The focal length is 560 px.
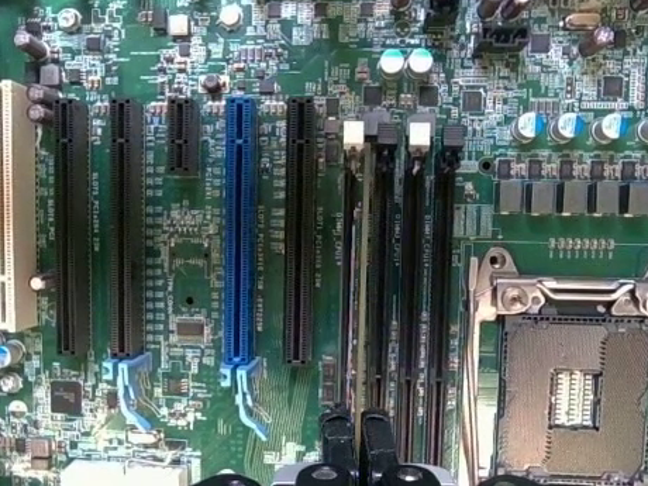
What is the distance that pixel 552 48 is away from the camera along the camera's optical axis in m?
0.189

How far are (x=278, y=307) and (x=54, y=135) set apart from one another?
98 millimetres

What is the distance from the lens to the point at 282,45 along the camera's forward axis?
0.194 metres

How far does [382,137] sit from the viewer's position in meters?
0.174

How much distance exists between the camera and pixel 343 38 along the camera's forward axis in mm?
193

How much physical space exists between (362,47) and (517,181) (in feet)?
0.227

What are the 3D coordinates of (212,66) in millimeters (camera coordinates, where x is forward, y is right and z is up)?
(195, -39, 61)

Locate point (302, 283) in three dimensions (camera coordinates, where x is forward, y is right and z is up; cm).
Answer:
(19.0, -0.8, -1.4)

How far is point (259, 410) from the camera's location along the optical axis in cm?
19.6

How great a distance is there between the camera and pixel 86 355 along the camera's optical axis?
19.9 centimetres

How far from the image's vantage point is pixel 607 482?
18.7cm

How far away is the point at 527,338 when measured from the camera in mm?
189

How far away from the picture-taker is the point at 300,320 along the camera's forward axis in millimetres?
189

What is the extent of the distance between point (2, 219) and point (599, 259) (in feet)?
0.668

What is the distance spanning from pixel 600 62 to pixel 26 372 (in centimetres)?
23.0

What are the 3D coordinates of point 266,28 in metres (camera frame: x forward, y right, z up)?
(0.194, -0.020, 0.074)

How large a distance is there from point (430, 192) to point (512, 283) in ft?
0.135

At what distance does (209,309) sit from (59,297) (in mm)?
52
